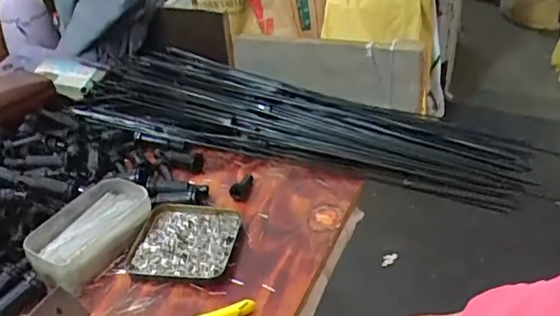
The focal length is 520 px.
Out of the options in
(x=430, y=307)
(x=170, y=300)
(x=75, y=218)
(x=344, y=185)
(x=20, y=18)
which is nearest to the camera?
(x=170, y=300)

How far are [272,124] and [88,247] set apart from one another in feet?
0.822

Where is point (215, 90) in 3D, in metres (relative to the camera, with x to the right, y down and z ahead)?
(-0.079, -0.083, 0.636)

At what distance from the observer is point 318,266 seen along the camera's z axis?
0.484 m

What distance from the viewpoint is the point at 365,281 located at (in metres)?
1.509

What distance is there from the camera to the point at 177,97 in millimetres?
637

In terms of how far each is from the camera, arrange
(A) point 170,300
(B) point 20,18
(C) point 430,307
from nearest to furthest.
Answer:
(A) point 170,300, (B) point 20,18, (C) point 430,307

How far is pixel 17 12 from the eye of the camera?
735mm

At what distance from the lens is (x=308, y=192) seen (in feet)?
1.820

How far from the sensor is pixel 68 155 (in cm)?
57.3

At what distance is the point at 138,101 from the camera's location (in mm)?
640

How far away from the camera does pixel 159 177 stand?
56.7 centimetres

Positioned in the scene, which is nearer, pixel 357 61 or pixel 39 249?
pixel 39 249

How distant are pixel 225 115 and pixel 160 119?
0.080m

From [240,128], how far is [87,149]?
0.174m

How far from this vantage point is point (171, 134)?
24.46 inches

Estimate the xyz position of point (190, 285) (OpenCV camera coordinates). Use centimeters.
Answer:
(-7.9, 11.2, 45.9)

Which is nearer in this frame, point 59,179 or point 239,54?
point 59,179

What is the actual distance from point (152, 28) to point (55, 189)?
0.320m

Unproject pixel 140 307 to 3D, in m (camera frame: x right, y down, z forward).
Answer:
(-0.119, 0.128, 0.446)

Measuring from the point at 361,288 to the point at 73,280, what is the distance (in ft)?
3.885

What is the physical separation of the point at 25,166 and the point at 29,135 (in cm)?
6.0
